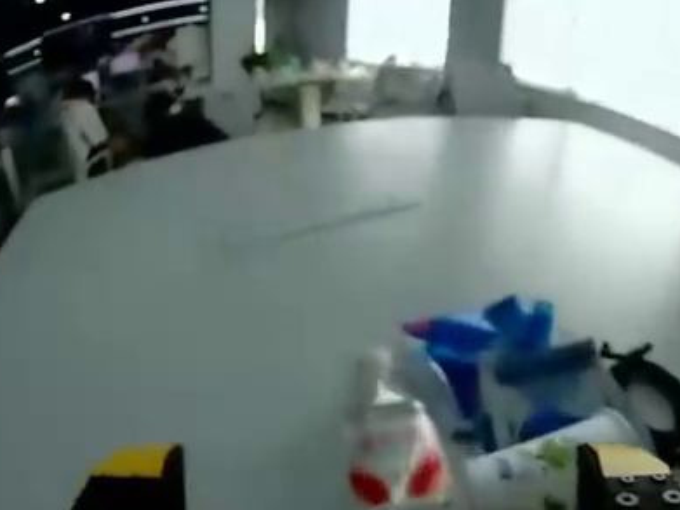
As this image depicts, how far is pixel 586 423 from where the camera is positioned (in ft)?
0.453

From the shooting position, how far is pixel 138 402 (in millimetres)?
240

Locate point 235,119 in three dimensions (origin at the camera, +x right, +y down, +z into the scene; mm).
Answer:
(-867, -1118, 2812)

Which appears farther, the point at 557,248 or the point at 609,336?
the point at 557,248

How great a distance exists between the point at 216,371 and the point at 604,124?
8.720 feet

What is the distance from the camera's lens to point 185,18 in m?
4.183

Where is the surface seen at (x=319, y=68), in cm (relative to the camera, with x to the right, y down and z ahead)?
(-23.1, -175.7, 317.4)

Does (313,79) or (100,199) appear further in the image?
(313,79)

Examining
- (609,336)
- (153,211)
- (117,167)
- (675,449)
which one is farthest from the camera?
(117,167)

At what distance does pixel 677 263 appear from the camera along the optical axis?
40.3cm

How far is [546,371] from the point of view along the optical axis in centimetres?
22.5

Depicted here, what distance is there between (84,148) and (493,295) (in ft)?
7.914

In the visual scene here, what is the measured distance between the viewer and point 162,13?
4.006 meters

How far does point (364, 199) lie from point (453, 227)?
5.82 inches

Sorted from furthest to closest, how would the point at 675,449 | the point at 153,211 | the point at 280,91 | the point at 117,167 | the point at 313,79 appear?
the point at 280,91
the point at 313,79
the point at 117,167
the point at 153,211
the point at 675,449

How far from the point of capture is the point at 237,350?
0.956 ft

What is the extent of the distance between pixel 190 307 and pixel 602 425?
34.8 cm

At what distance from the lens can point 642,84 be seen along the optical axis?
1557 millimetres

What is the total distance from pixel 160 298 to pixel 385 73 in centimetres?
261.2

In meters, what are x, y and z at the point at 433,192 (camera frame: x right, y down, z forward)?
(0.152, -0.105, 0.588)

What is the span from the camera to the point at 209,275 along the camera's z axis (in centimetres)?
39.0

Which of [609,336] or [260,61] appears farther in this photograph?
[260,61]

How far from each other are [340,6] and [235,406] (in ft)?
16.708
